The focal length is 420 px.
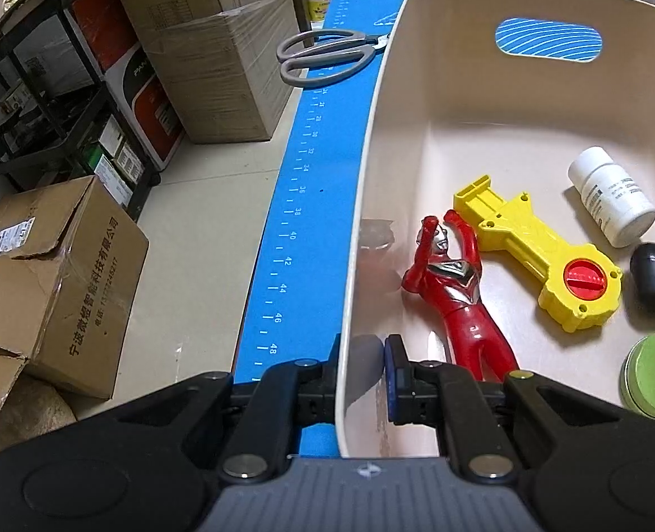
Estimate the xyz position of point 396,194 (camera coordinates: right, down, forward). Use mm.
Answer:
(32, -33, 190)

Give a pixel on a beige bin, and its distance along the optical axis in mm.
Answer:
(481, 47), 248 mm

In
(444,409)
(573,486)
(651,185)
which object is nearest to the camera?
(573,486)

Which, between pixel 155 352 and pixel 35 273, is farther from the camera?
pixel 155 352

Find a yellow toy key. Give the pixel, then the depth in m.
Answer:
(537,253), 0.205 m

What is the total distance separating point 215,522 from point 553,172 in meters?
0.293

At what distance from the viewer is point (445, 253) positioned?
0.221 m

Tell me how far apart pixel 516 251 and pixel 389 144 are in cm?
10.0

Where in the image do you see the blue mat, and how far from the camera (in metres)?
(291, 215), 0.282 metres

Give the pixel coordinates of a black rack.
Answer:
(23, 103)

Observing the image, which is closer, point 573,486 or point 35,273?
point 573,486

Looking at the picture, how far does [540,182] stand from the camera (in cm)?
25.8

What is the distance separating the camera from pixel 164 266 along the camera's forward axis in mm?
868

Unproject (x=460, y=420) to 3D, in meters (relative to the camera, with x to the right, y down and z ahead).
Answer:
(0.025, 0.030, 0.073)

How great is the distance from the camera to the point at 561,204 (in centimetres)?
24.6

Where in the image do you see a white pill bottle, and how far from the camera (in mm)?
[614,195], 199 mm

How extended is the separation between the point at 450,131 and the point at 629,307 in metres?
0.179

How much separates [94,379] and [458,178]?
0.730 metres

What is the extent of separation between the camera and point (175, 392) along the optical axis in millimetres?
81

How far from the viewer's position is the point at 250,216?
0.889 metres

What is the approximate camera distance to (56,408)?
0.649m

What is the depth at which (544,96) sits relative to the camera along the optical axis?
0.264 meters
